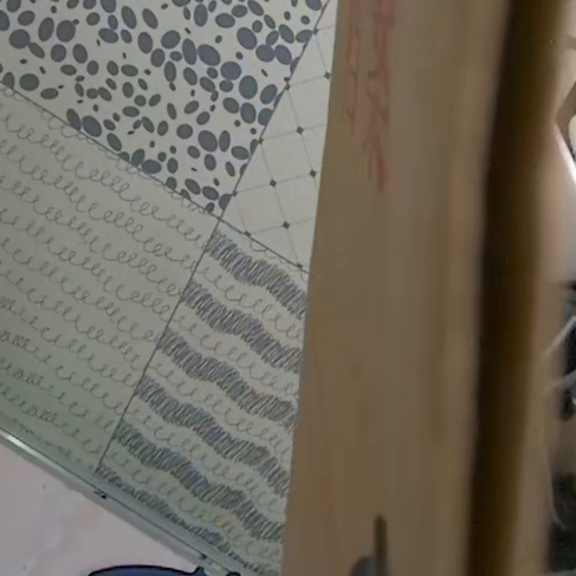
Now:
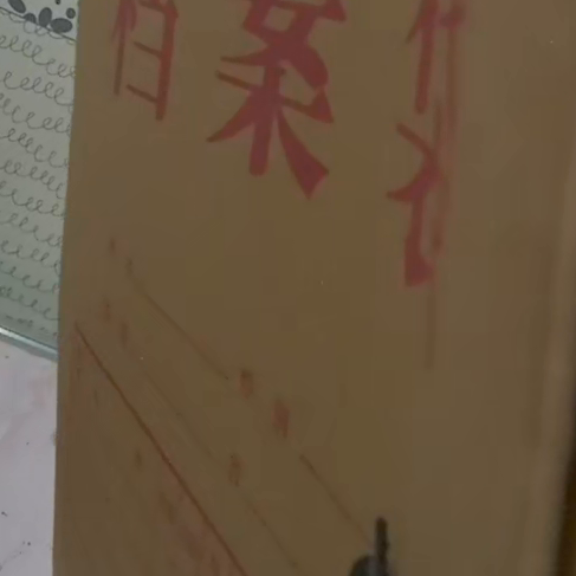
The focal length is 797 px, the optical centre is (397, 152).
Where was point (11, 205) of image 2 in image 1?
[73, 330]
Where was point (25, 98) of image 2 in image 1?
[105, 230]
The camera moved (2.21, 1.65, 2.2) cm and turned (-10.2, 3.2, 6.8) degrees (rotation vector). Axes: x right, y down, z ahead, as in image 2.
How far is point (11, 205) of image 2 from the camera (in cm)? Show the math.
Same point in image 1: (73, 330)
Lens distortion: small, but non-square pixels can throw off triangulation
Depth ≈ 80.2 cm
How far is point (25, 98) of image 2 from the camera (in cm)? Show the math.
Same point in image 1: (105, 230)
Lens distortion: small
Corrected for the turn = (105, 230) rotated by (10.2, -3.2, -6.8) degrees = (58, 126)
Parallax in x = 58 - 25 = 33 px
Pixels from centre = 58 - 397 = -339 px
Depth = (focal length · move right - pixels from centre · move ahead) / parallax = (797 · 2.21 - (-339) · 2.2) / 33 = (1761.37 - (-745.8)) / 33 = 2507.17 / 33 = 76.0 cm
